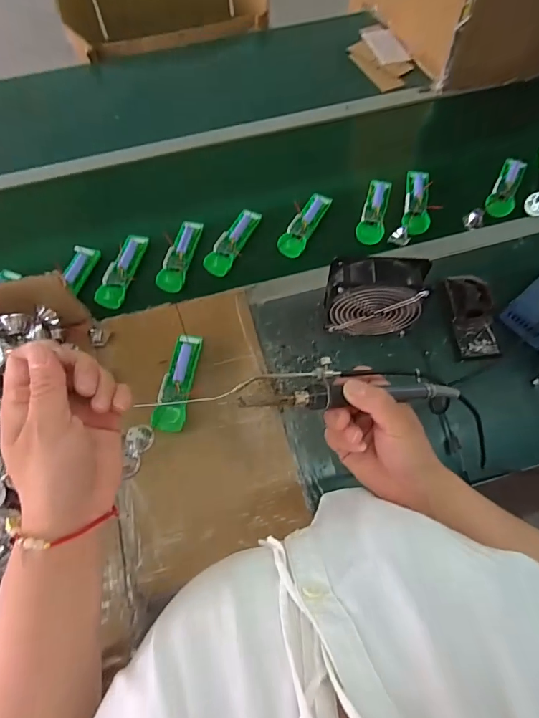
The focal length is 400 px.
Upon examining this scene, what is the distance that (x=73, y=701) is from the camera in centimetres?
23.9

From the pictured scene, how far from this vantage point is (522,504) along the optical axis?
1.195 meters

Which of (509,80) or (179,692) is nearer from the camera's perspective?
(179,692)

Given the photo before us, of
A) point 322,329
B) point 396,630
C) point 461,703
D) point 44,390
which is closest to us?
point 461,703

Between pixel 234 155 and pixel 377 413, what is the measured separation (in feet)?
4.244

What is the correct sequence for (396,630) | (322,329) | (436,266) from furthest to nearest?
(436,266), (322,329), (396,630)

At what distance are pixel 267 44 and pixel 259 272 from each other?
63.2 centimetres

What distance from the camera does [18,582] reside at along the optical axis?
0.769ft

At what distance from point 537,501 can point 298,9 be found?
2.542 meters

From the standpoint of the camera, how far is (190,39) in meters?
0.981

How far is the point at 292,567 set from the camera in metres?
0.257

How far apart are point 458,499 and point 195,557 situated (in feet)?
1.291

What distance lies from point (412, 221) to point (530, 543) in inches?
23.74

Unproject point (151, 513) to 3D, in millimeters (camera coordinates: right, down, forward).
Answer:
(-171, 224, 585)

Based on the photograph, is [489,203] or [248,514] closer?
[248,514]

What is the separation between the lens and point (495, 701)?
0.558 ft

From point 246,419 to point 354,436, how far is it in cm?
34.6

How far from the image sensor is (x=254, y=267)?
55.50 inches

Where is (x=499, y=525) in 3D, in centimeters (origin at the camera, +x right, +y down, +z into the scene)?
(18.1, 13.2, 31.9)

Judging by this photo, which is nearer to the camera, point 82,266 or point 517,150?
point 82,266

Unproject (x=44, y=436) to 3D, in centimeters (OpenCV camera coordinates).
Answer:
(-12.9, 4.4, 23.2)

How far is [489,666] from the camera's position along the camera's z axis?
0.183m

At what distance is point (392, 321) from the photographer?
0.640 m
